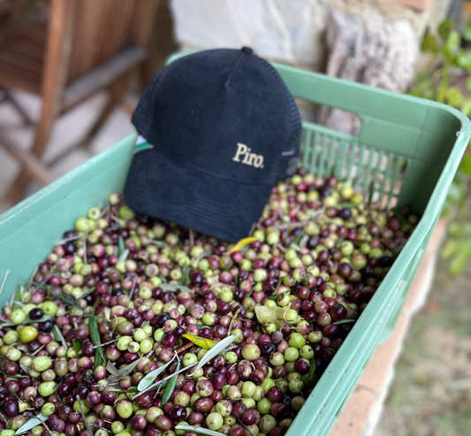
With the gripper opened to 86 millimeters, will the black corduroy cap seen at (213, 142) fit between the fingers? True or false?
false

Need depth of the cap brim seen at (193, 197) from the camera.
That's 801 millimeters.

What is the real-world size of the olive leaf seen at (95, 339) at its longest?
54 millimeters.

